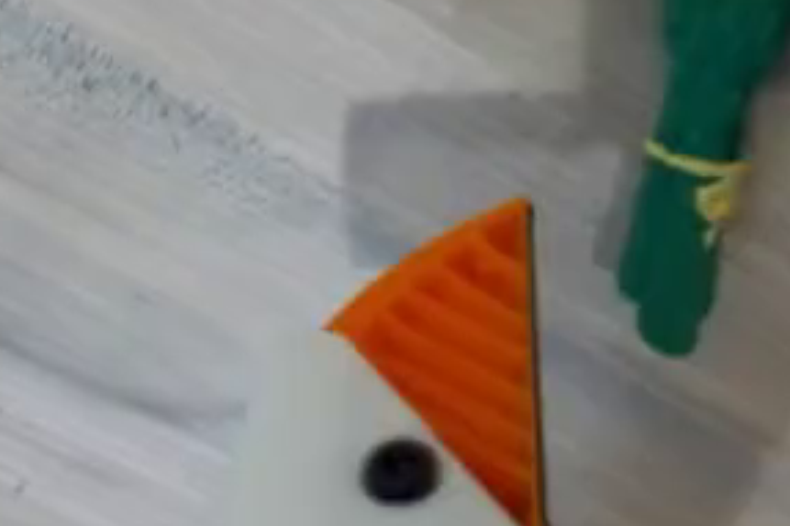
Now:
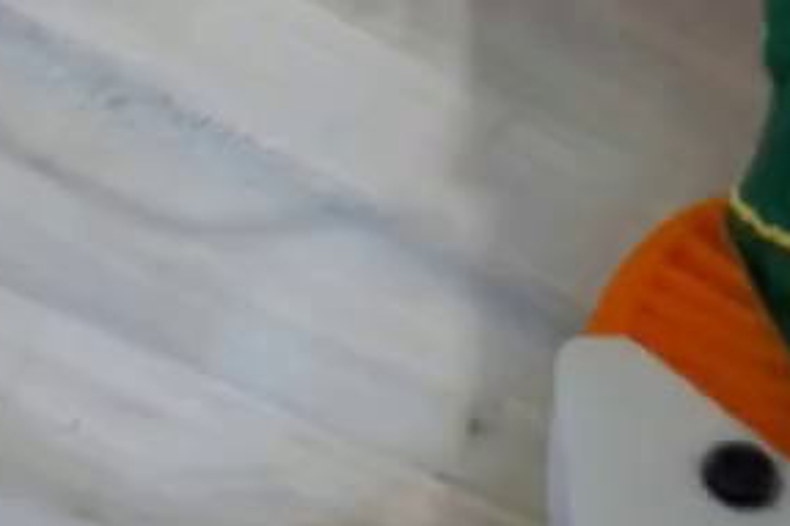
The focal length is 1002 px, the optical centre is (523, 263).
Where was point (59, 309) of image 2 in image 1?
[5, 344]
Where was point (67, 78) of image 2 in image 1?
[27, 52]
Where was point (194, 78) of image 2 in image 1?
[187, 60]
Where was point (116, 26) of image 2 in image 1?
out of view
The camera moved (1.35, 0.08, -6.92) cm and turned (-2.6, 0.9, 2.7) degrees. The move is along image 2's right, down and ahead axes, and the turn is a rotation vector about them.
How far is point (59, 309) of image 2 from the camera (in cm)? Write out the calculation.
Match in image 1: (5, 344)
Lens distortion: small
Corrected for the turn = (5, 344) rotated by (2.6, -0.9, -2.7) degrees = (-10, 324)
Disparity in x = -10 − 59 = -69 px
Pixels from centre = -10 − 523 = -533 px
Depth = (focal length × move right − pixels from centre × move ahead) / disparity = (1002 × 1.35 − (-533) × (-6.92)) / (-69) = (1352.7 − 3688.36) / (-69) = -2335.66 / (-69) = 33.9 cm
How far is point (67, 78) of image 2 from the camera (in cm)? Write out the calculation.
Match in image 1: (27, 52)
Lens distortion: small
Corrected for the turn = (27, 52) rotated by (2.6, -0.9, -2.7) degrees = (-9, 27)
Disparity in x = -9 − 67 = -76 px
Pixels from centre = -9 − 523 = -532 px
Depth = (focal length × move right − pixels from centre × move ahead) / disparity = (1002 × 1.35 − (-532) × (-6.92)) / (-76) = (1352.7 − 3681.44) / (-76) = -2328.74 / (-76) = 30.6 cm
